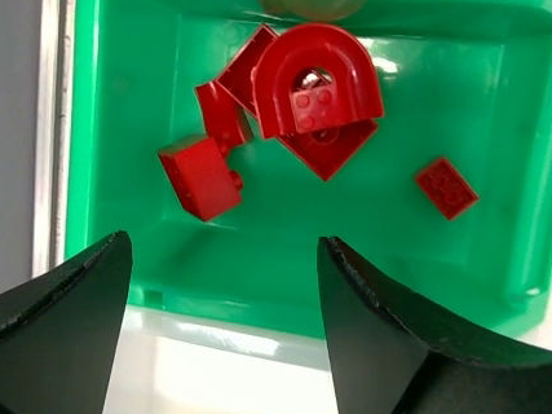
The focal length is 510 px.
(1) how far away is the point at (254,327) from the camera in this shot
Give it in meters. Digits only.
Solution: 0.175
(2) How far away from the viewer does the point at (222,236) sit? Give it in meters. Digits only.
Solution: 0.233
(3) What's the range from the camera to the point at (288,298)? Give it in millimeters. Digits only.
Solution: 180
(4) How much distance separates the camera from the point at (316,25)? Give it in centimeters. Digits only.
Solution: 18.6
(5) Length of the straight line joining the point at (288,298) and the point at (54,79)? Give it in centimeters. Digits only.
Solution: 18.0
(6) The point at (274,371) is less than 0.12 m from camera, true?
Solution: No.
